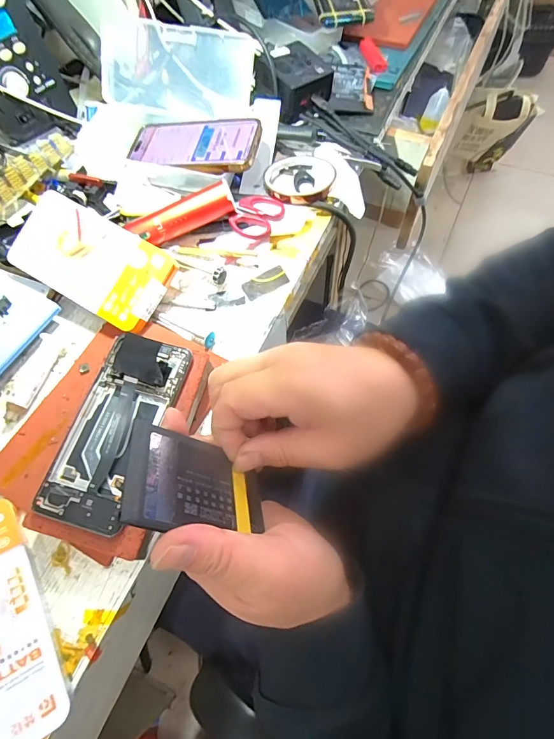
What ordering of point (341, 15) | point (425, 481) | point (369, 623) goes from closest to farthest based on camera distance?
point (369, 623) → point (425, 481) → point (341, 15)

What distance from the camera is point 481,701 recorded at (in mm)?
160

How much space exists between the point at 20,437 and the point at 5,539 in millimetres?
91

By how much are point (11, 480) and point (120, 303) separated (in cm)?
18.8

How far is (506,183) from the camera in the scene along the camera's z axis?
154.4 centimetres

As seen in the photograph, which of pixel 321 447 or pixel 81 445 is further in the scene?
pixel 81 445

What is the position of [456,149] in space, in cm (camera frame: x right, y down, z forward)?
(67.5, -82.9, 149.5)

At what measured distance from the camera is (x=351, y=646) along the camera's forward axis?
0.810ft

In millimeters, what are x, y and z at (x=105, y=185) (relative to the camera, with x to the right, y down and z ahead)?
(-214, -229, 495)

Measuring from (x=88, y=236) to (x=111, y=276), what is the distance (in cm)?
5.4

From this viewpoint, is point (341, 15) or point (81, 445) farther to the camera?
point (341, 15)

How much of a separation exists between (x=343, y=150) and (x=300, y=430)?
436mm

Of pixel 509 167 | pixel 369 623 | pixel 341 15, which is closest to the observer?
pixel 369 623

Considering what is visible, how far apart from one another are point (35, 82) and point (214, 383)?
0.55m

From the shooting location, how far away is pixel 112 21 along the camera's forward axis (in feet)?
1.84

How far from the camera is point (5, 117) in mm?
532

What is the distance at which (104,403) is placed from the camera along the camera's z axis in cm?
34.5

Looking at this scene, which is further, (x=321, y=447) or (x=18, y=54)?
(x=18, y=54)

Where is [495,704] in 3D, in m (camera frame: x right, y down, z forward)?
(0.085, 0.130, 0.153)

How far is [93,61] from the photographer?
499mm

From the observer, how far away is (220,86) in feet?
1.77

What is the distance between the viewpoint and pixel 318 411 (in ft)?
0.73

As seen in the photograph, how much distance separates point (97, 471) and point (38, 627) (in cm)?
11.6
